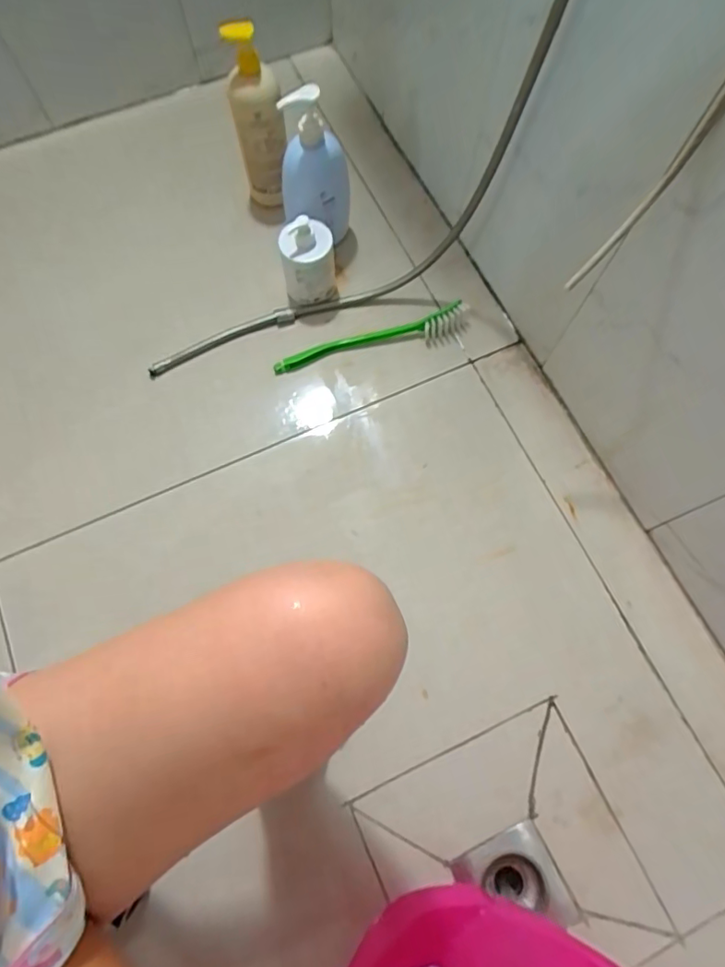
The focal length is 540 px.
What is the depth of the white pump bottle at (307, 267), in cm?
88.2
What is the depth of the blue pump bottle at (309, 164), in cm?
84.0
